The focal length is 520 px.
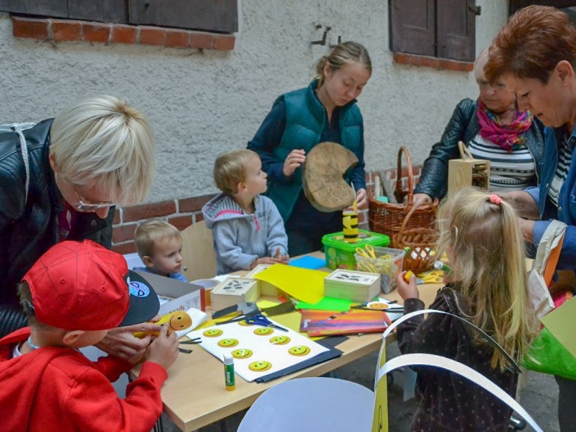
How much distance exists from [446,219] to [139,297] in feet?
3.11

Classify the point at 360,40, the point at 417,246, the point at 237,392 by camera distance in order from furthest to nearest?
1. the point at 360,40
2. the point at 417,246
3. the point at 237,392

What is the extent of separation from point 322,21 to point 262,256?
2.06m

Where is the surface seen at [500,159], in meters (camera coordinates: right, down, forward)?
(1.13, -0.30, 2.74)

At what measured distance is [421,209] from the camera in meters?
2.17

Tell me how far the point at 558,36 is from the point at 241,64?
221 centimetres

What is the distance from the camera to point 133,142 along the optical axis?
1.45 m

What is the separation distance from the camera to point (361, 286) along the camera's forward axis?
191 centimetres

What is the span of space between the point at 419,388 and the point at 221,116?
2249 millimetres

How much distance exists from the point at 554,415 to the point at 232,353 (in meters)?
2.02

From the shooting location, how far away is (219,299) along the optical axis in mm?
1903

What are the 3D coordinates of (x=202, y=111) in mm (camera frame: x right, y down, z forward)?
(-529, -644, 3197)

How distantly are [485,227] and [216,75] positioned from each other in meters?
2.23

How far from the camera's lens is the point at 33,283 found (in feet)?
4.05

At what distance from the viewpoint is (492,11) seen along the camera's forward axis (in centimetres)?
544

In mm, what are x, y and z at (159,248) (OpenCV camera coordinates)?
(-603, 154, 2438)

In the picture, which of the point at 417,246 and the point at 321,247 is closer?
the point at 417,246

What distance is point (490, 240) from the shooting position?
1.46 metres

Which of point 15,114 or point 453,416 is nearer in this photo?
point 453,416

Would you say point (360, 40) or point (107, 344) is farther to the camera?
point (360, 40)

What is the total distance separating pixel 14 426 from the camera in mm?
1187

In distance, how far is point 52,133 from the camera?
146 cm

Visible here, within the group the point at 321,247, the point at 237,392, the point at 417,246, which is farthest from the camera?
the point at 321,247
